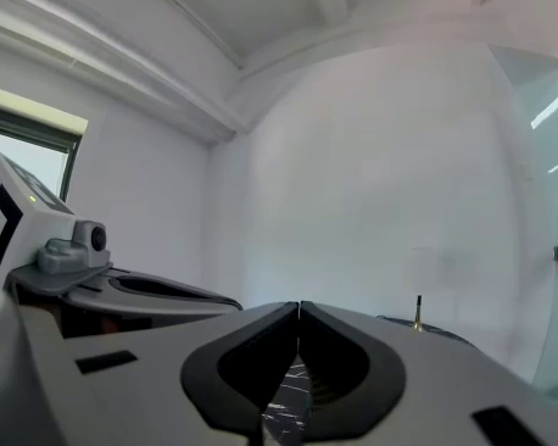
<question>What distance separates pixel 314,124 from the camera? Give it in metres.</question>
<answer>About 1.124 m.</answer>
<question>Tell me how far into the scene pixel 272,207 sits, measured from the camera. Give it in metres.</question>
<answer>About 1.246 m.</answer>
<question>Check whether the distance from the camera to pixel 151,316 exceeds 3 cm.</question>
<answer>Yes.</answer>
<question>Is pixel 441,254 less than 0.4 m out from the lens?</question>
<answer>No.</answer>
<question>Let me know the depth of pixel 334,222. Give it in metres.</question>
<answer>About 1.012 m.</answer>
